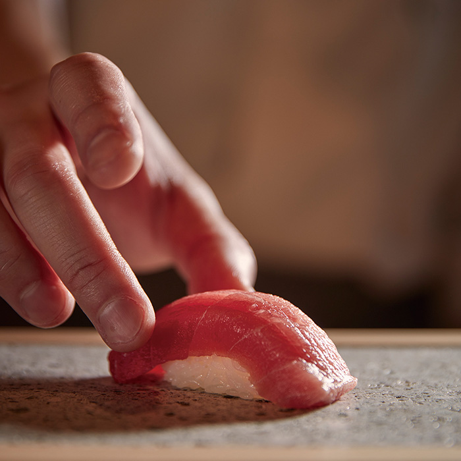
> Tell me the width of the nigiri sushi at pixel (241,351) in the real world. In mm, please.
29 millimetres
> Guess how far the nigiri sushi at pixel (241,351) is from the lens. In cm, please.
22.5 centimetres
